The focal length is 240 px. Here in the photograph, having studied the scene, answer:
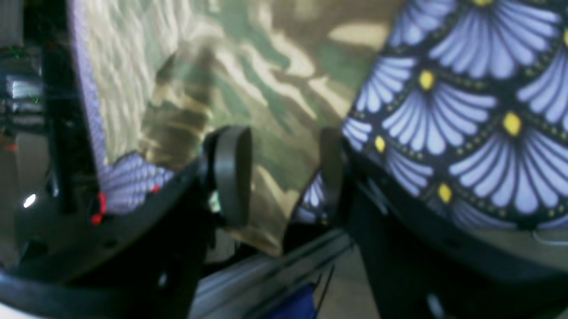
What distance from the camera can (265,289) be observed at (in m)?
0.32
